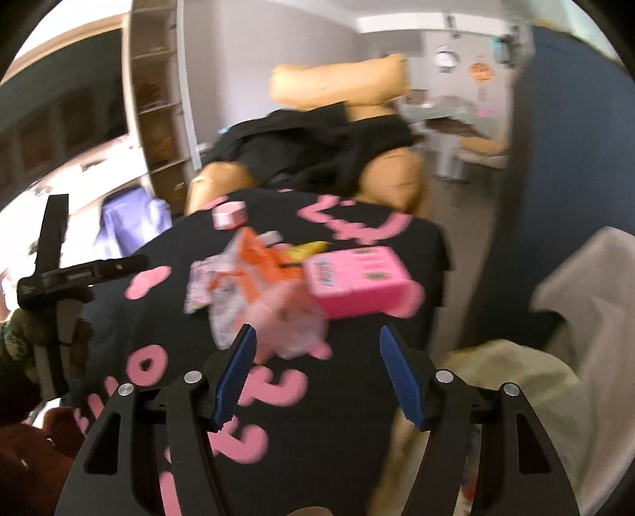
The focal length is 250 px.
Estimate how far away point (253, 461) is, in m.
0.152
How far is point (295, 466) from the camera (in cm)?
15.1
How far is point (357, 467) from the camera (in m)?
0.149
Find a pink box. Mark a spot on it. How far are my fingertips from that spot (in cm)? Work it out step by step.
Where the fingertips would meet: pixel (320, 335), depth ≈ 12.9 cm
Pink box: pixel (364, 280), depth ≈ 26.3 cm
Forward = object depth - fingertip depth = 26.3 - 12.9 = 13.4 cm
Right of the fingertips ≈ 4.9 cm
Down from the fingertips ≈ -2.2 cm
Straight-line distance = sqrt(forward^2 + right^2 + down^2) = sqrt(13.4^2 + 4.9^2 + (-2.2)^2) = 14.4 cm
